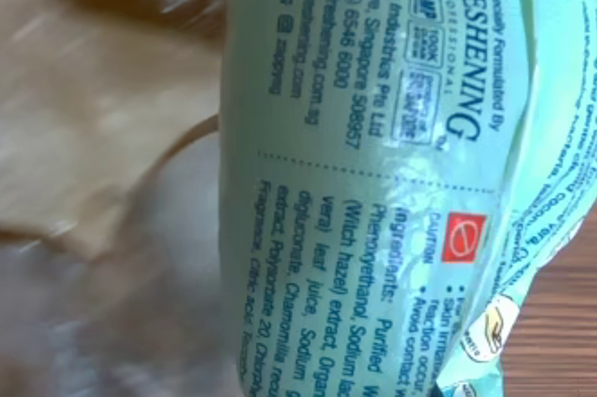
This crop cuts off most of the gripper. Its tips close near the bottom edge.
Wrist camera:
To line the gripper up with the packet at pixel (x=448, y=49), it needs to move 0.5 inches right.
